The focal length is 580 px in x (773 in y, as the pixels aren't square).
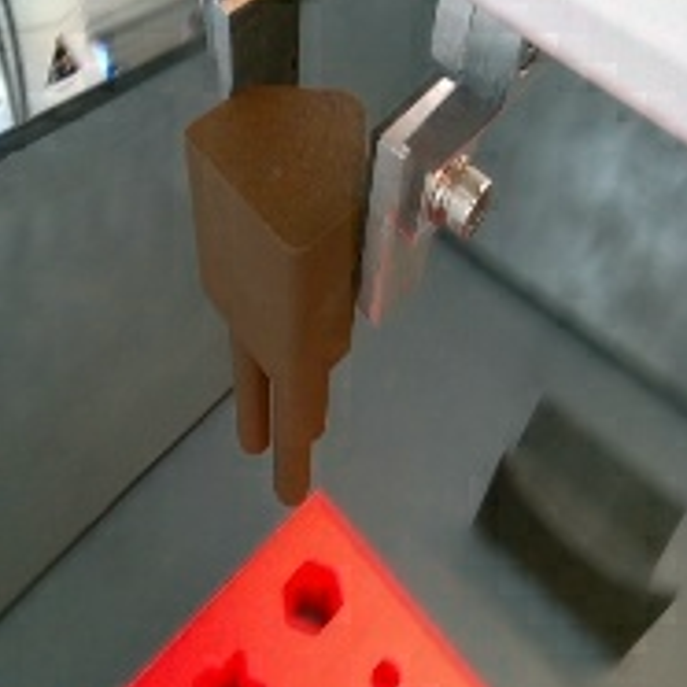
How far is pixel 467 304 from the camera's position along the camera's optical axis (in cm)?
61.6

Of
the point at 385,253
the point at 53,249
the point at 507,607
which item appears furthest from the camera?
the point at 507,607

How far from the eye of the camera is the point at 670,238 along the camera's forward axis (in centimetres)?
58.7

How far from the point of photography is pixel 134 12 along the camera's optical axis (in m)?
0.913

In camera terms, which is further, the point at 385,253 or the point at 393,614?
the point at 393,614

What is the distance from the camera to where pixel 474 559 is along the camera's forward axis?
1.509 feet

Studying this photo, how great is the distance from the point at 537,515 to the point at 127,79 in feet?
1.342

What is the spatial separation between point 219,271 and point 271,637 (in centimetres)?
26.1

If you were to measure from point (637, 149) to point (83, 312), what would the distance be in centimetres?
53.6

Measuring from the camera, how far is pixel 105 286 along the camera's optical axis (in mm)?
432

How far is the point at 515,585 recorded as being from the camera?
454 mm

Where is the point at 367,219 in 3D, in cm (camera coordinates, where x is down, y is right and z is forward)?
(-1.9, 0.5, 12.1)

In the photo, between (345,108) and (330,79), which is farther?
(330,79)

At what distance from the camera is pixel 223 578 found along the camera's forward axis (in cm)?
42.0

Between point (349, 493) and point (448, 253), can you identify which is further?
point (448, 253)

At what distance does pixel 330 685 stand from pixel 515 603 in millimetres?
169

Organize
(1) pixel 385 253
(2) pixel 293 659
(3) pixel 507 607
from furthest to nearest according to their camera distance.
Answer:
(3) pixel 507 607 → (2) pixel 293 659 → (1) pixel 385 253

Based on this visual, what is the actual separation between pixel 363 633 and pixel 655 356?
0.379m

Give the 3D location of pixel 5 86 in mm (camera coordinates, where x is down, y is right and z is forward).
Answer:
(-198, -346, 553)

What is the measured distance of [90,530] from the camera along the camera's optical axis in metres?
0.422

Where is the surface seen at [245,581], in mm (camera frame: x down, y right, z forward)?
(115, -63, 369)

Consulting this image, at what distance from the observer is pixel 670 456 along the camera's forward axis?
544mm

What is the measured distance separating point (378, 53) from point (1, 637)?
0.546 m
